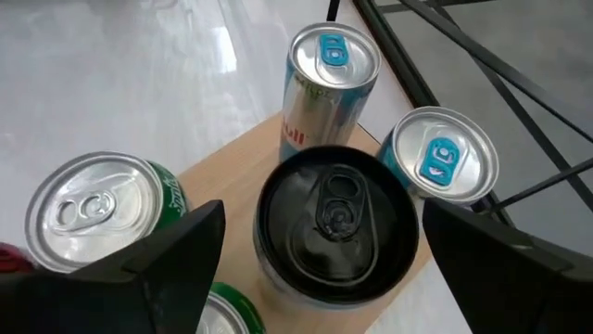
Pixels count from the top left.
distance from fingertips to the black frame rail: 156 mm
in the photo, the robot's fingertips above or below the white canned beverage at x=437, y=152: below
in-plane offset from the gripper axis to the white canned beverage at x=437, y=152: right by 59 mm / up by 10 mm
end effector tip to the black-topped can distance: 6 mm
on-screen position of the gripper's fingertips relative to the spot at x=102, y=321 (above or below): above
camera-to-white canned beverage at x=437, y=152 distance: 148 mm
